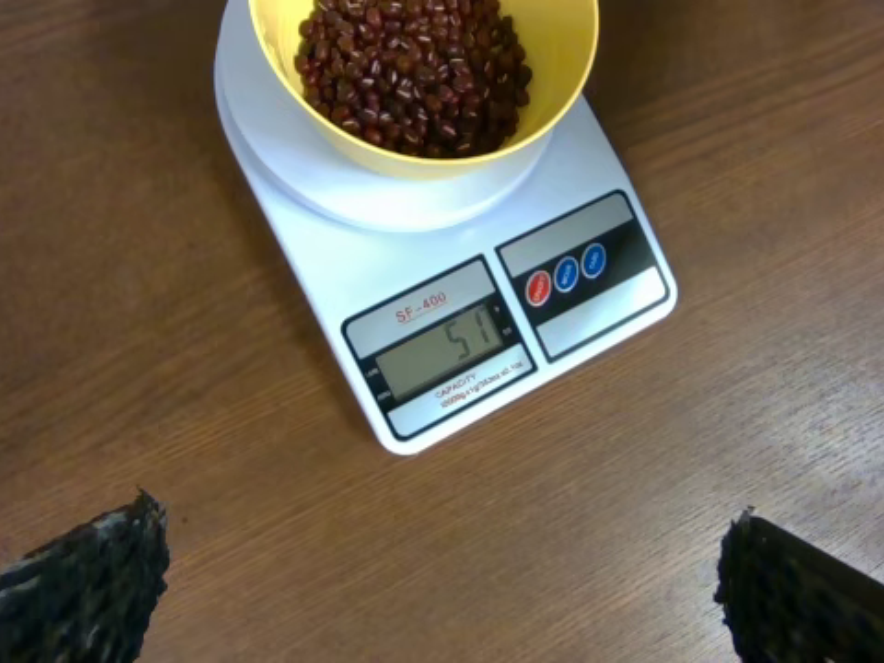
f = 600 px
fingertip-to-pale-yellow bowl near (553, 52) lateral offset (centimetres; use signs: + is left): -4
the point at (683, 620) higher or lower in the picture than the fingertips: lower
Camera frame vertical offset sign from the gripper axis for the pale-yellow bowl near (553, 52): up
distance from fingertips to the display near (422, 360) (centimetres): 16
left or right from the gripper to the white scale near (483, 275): right
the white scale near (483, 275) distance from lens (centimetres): 26
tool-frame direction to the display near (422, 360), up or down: down
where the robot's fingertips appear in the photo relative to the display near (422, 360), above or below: below
